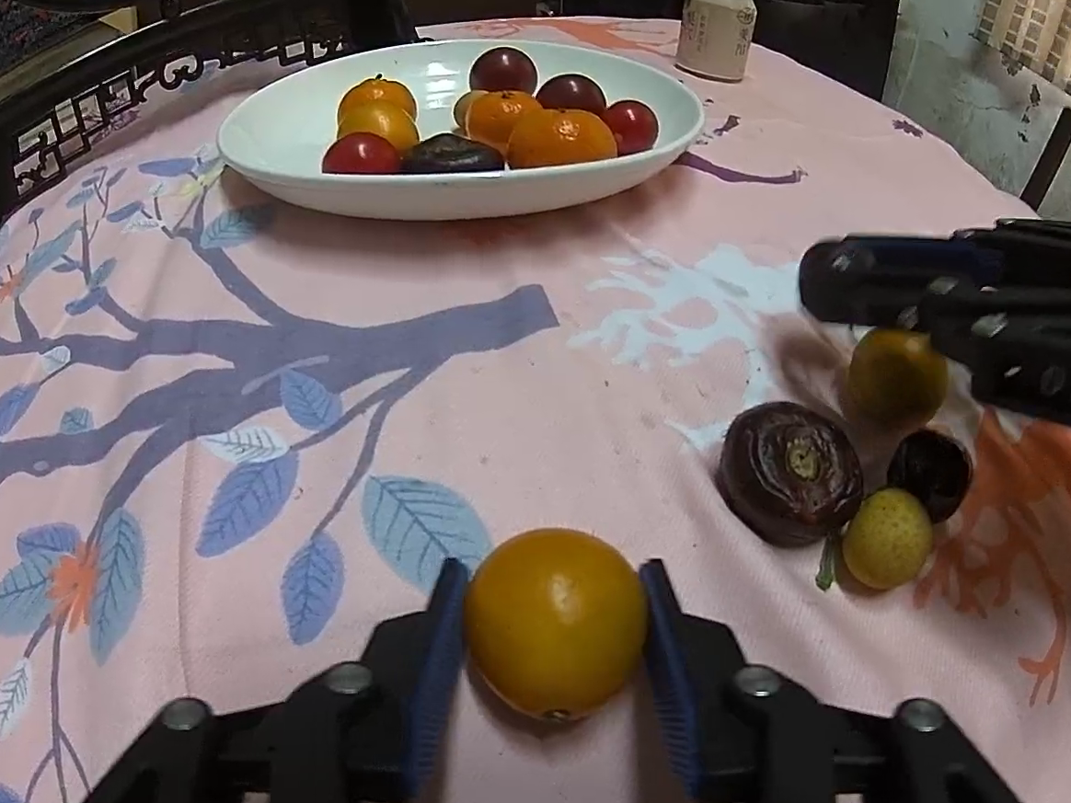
If a spotlight sweeping sideways lit the orange fruit @ (556, 637) first and then the yellow-green fruit @ (898, 375), which way was it moving, left or right?
=> right
After mirroring the image left-to-right, would the orange fruit @ (556, 637) sit to the left or right of the yellow-green fruit @ (898, 375)?
=> right
